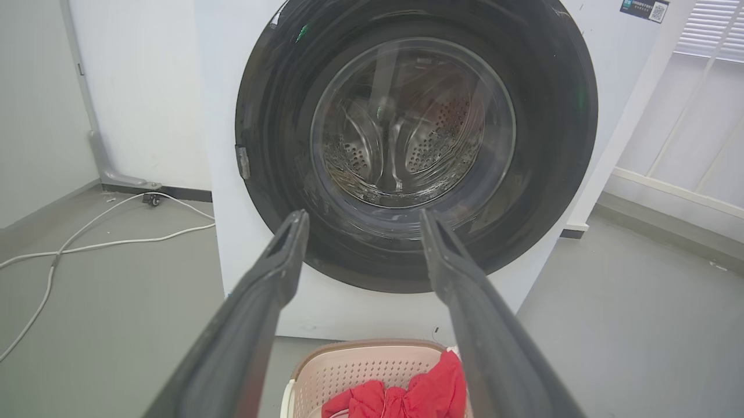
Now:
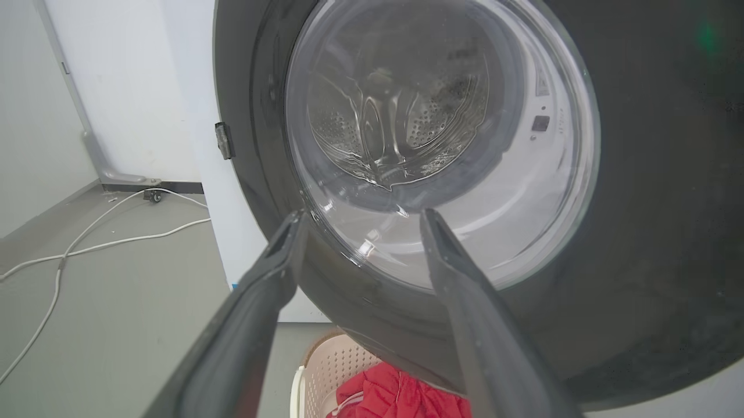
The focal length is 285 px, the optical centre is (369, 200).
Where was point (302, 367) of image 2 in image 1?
[293, 380]
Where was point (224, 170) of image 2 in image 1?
[237, 187]
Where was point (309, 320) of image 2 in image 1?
[301, 335]
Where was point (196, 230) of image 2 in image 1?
[192, 237]
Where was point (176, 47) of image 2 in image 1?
[204, 71]
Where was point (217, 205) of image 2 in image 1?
[223, 217]
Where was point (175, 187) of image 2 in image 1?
[174, 192]
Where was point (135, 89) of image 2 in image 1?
[147, 95]
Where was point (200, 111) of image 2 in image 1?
[219, 129]
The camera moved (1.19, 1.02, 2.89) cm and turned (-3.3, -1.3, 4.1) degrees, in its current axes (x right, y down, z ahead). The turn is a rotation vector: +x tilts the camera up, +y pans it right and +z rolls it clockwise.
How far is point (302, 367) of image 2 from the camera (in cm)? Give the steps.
In image 1: (293, 380)
Lens distortion: small
Without the rotation = (293, 380) rotated by (3.3, 1.3, -4.1) degrees = (314, 361)
Parallax in x = 314 - 302 = 12 px
Pixels from centre = 314 - 369 = -55 px
Depth = (focal length * move right - pixels from centre * move ahead) / parallax = (285 * 1.19 - (-55) * 2.89) / 12 = (339.15 - (-158.95)) / 12 = 498.1 / 12 = 41.5 cm
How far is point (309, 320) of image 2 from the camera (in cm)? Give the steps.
In image 1: (301, 335)
Lens distortion: small
Without the rotation = (301, 335) rotated by (3.3, 1.3, -4.1) degrees = (318, 319)
Parallax in x = 318 - 309 = 9 px, too small to triangulate
Depth ~ 62.3 cm
